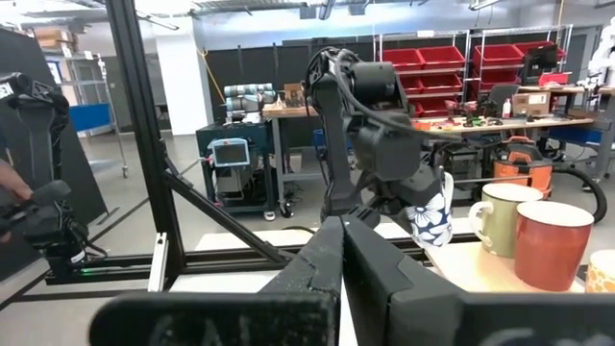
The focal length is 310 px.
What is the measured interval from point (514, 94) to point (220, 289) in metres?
3.606

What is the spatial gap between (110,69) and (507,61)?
4.829 m

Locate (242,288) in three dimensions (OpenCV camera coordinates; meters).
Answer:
(-0.127, 0.217, 0.592)

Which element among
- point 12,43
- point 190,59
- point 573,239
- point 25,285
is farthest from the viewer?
point 190,59

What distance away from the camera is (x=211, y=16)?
183.62 inches

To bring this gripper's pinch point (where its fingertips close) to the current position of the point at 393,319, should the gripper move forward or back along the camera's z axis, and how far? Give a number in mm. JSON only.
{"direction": "back", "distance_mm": 52}

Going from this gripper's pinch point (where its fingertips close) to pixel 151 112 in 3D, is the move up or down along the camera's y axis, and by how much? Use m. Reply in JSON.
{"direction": "up", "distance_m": 0.130}

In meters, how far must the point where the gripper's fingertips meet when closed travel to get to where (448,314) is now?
0.071

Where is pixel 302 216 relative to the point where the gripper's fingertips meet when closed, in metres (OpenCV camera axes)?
(-0.071, 0.355, 2.680)

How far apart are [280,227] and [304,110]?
1.015 meters

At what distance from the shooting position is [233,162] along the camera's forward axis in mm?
2562

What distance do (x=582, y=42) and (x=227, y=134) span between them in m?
4.878

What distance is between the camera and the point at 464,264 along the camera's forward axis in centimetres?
55.5

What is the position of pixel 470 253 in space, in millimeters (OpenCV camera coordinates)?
(307, 149, 587)

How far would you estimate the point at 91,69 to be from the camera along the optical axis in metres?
3.678

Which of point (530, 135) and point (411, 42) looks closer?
point (530, 135)

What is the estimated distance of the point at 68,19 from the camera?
386.7 cm

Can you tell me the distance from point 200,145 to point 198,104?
8.390 ft

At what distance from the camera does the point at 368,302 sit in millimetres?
72

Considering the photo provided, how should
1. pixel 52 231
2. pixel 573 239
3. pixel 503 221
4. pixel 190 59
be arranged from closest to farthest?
pixel 573 239 < pixel 503 221 < pixel 52 231 < pixel 190 59

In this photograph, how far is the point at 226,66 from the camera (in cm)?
408.3

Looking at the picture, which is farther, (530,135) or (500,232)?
(530,135)

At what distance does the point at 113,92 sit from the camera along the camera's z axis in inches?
151.12

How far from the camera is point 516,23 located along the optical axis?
175.13 inches

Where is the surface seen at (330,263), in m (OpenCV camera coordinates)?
(0.005, 0.020, 0.069)

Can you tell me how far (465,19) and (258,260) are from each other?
514.5 cm
